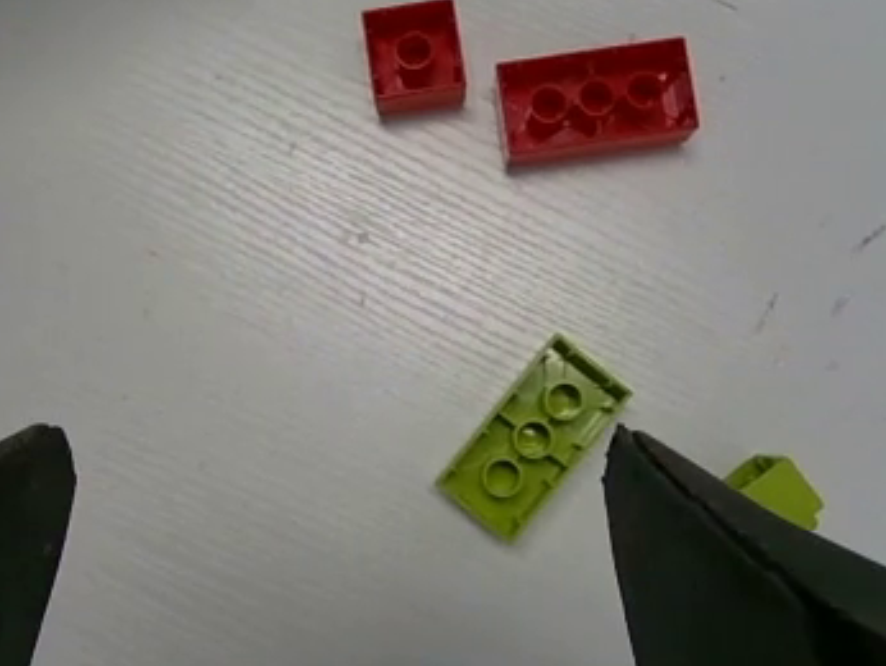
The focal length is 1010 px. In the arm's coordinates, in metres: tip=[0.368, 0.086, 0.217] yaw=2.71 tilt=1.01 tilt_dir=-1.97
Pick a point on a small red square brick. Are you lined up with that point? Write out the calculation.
Small red square brick: pixel (413, 57)
Spot straight below the gripper: (394, 458)
Offset right in the picture ≈ 0.007 m
Offset up in the picture ≈ 0.136 m
Picture right, in the arm's axes = (cos(yaw), sin(yaw)) = (cos(2.71), sin(2.71)) = (-0.908, 0.418)
Picture up, in the arm's axes = (-sin(yaw), cos(yaw)) = (-0.418, -0.908)
Move = offset right · picture right + offset up · picture up = 0.007 · (-0.908, 0.418) + 0.136 · (-0.418, -0.908) = (-0.063, -0.121) m
Target = tip + move = (0.368, 0.086) + (-0.063, -0.121) = (0.305, -0.035) m
Length of the move = √((-0.063)² + (-0.121)²) = 0.136 m
Lined up (within 0.02 m)? 0.136 ≥ 0.02, so no
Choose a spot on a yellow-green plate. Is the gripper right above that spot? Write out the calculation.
Yellow-green plate: pixel (533, 436)
Spot straight below the gripper: (394, 458)
Offset right in the picture ≈ 0.047 m
Offset up in the picture ≈ 0.007 m
Picture right, in the arm's axes = (cos(yaw), sin(yaw)) = (cos(2.71), sin(2.71)) = (-0.908, 0.418)
Picture up, in the arm's axes = (-sin(yaw), cos(yaw)) = (-0.418, -0.908)
Move = offset right · picture right + offset up · picture up = 0.047 · (-0.908, 0.418) + 0.007 · (-0.418, -0.908) = (-0.046, 0.013) m
Target = tip + move = (0.368, 0.086) + (-0.046, 0.013) = (0.322, 0.099) m
Length of the move = √((-0.046)² + 0.013²) = 0.048 m
Lined up (within 0.02 m)? 0.048 ≥ 0.02, so no
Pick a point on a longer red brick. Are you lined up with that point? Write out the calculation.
Longer red brick: pixel (595, 103)
Spot straight below the gripper: (394, 458)
Offset right in the picture ≈ 0.069 m
Offset up in the picture ≈ 0.121 m
Picture right, in the arm's axes = (cos(yaw), sin(yaw)) = (cos(2.71), sin(2.71)) = (-0.908, 0.418)
Picture up, in the arm's axes = (-sin(yaw), cos(yaw)) = (-0.418, -0.908)
Move = offset right · picture right + offset up · picture up = 0.069 · (-0.908, 0.418) + 0.121 · (-0.418, -0.908) = (-0.113, -0.081) m
Target = tip + move = (0.368, 0.086) + (-0.113, -0.081) = (0.255, 0.005) m
Length of the move = √((-0.113)² + (-0.081)²) = 0.139 m
Lined up (within 0.02 m)? 0.139 ≥ 0.02, so no
